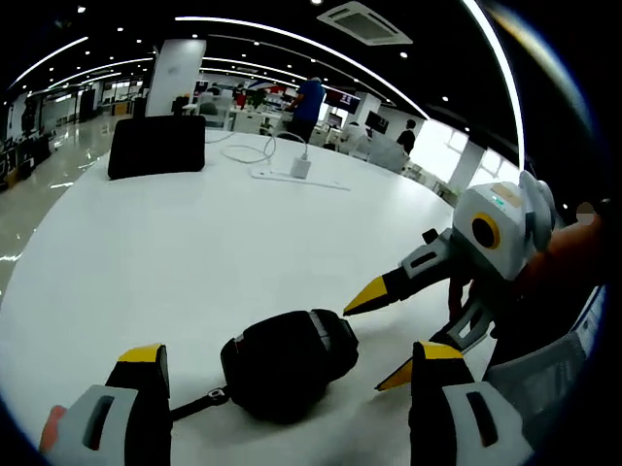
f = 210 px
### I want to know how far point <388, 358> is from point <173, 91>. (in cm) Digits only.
521.8

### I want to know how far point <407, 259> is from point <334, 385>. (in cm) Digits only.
13.7

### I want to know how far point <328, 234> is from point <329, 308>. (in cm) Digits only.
15.2

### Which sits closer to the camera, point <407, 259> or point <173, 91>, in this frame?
point <407, 259>

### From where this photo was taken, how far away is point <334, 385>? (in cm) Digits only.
15.2

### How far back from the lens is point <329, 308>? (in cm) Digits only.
22.5

